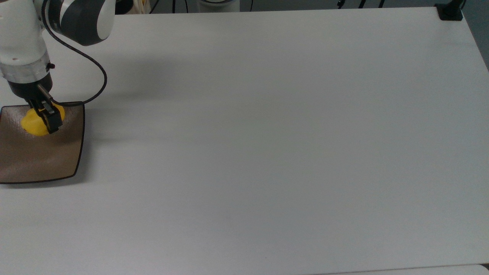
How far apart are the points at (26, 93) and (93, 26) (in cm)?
20.2
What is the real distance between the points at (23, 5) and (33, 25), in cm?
3.9
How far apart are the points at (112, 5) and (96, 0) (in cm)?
3.7
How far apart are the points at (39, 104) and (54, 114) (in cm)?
3.4
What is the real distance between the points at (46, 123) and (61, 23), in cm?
24.8
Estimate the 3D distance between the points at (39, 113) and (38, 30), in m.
0.208
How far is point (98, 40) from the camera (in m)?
0.619
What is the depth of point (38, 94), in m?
0.668
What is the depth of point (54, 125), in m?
0.728
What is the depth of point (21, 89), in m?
0.644
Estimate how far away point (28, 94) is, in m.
0.657
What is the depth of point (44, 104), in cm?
69.3
